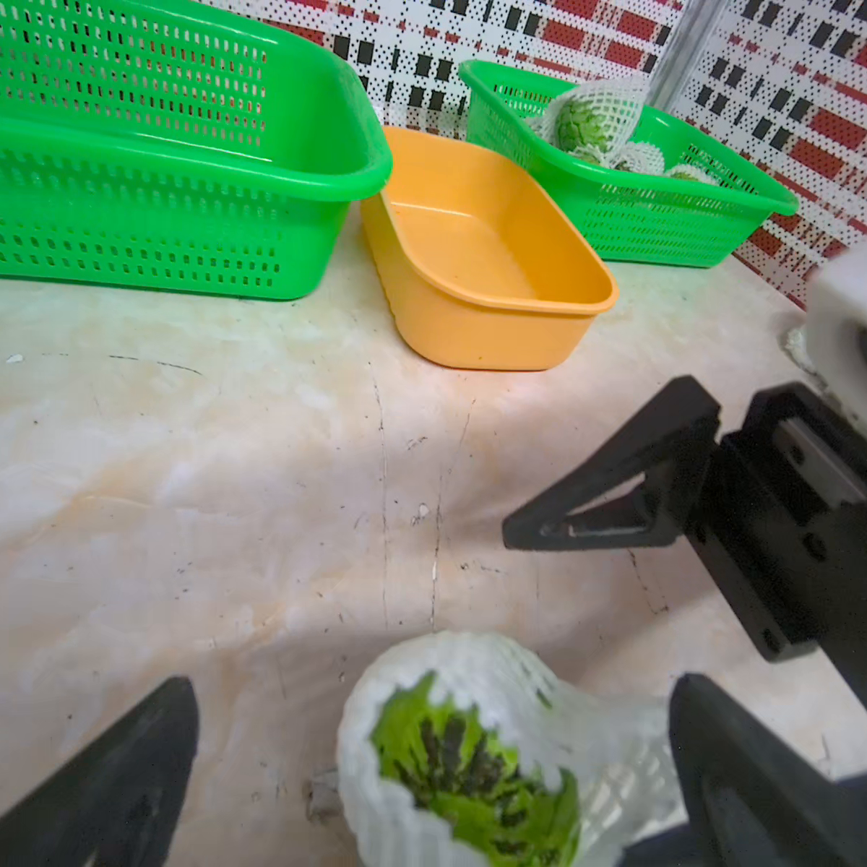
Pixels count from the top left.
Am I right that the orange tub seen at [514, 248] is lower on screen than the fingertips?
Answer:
no
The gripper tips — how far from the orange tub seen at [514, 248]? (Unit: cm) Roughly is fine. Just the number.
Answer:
43
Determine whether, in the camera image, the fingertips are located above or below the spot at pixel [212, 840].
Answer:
above
